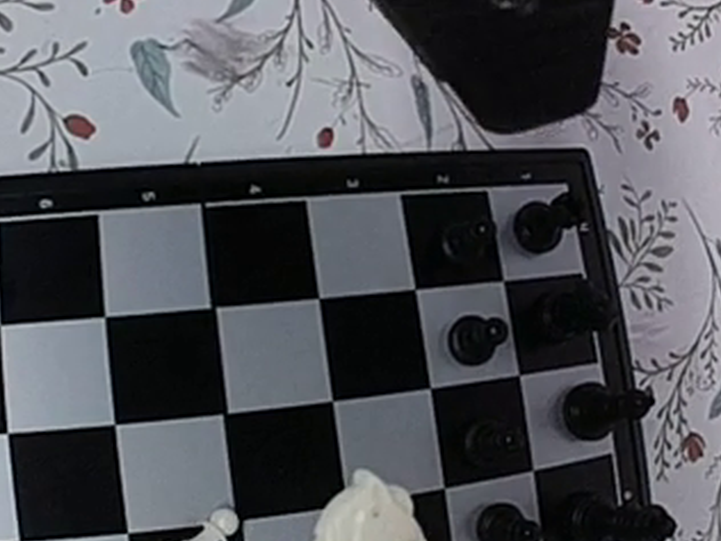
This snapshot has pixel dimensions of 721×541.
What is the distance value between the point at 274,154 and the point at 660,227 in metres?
0.16

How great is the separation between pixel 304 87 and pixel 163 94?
5.0cm

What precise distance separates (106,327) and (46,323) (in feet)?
0.06

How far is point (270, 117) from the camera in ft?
0.86

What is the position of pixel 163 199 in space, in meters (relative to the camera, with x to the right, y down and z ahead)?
(-0.060, -0.021, 0.230)

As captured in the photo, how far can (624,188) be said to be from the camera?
29.8cm

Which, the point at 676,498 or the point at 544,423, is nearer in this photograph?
the point at 544,423

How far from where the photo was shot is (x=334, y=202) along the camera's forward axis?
0.24m

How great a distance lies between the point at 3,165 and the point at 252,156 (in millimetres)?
83

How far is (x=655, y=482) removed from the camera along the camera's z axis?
27.3 cm

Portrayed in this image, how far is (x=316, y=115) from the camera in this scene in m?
0.27

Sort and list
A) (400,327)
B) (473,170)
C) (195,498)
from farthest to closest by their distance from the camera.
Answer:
(473,170), (400,327), (195,498)

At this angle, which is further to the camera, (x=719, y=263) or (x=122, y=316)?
(x=719, y=263)

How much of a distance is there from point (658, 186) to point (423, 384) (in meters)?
0.14

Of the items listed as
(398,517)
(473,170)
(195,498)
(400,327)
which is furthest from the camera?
(473,170)

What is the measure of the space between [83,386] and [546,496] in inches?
5.83

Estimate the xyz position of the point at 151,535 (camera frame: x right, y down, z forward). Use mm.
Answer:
(-58, 75, 206)

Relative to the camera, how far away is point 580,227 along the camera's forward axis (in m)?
0.27

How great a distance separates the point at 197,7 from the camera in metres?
0.27

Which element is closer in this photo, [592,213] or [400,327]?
[400,327]

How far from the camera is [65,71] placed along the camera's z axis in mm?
246

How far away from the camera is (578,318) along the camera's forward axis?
24.1 cm

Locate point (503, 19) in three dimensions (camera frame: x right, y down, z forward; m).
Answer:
(0.017, -0.029, 0.087)
